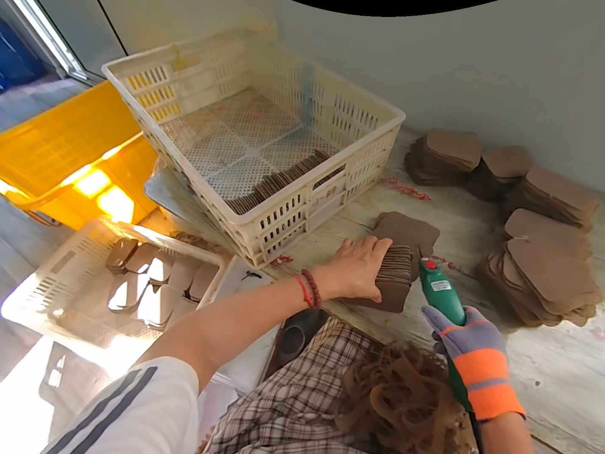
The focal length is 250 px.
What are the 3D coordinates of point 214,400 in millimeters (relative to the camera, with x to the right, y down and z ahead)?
(-244, 481, 706)

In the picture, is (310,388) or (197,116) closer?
(310,388)

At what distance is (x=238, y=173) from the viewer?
2.249ft

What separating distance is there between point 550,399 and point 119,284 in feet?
4.216

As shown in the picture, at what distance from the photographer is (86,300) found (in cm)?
116.0

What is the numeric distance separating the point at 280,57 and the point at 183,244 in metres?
0.764

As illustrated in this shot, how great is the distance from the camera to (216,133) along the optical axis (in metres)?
0.780

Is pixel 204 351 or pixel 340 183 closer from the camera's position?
pixel 204 351

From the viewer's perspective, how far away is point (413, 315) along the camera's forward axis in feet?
1.597

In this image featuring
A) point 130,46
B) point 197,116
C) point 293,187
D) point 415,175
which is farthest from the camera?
point 130,46

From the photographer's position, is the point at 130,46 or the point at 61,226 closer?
the point at 61,226

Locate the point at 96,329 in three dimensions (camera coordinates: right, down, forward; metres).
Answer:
(-0.835, 0.416, 1.031)

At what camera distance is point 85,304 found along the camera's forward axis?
1.158m

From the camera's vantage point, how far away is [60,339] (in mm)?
1054

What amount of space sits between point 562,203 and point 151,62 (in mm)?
1027

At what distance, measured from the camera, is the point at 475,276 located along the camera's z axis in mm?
526

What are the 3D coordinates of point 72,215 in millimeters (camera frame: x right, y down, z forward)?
(-958, -49, 1062)

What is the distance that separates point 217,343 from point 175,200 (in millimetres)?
448

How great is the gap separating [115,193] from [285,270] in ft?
3.464

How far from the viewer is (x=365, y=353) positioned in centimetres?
45.5

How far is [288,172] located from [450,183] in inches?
16.56

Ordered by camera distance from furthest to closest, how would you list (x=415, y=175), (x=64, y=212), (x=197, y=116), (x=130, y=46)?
(x=130, y=46), (x=64, y=212), (x=197, y=116), (x=415, y=175)

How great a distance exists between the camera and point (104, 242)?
1.196 meters
